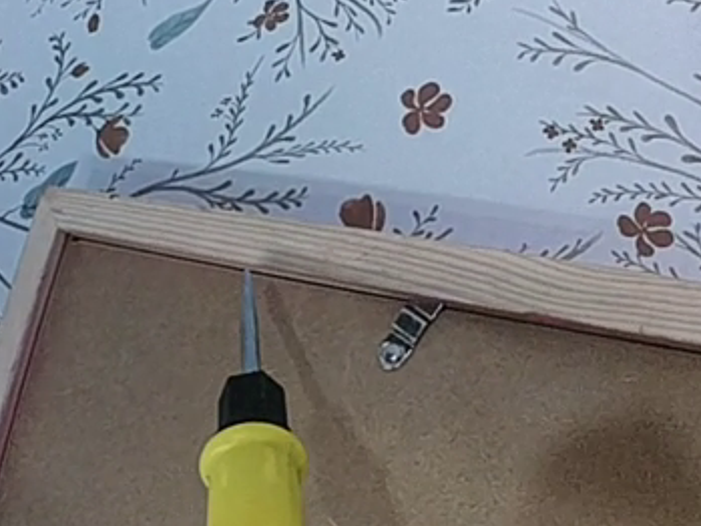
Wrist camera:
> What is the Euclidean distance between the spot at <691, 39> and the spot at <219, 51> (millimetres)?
roughly 158 mm
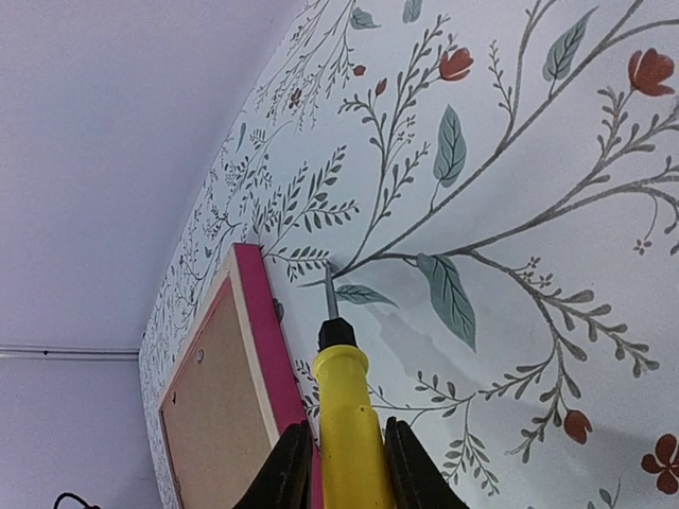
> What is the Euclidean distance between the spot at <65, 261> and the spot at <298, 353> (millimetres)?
roughly 497 mm
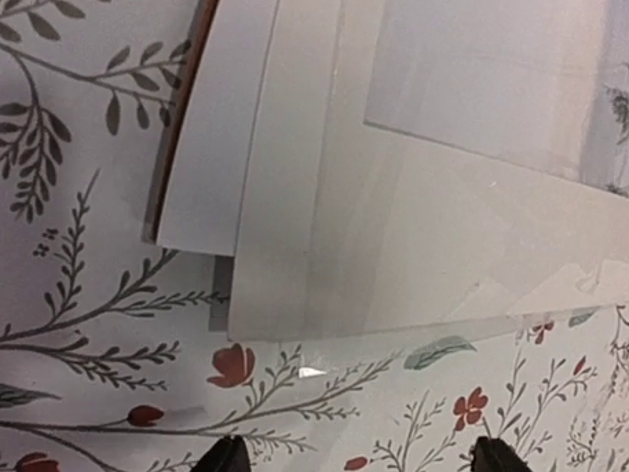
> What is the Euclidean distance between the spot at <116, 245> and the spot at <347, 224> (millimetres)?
roughly 54 mm
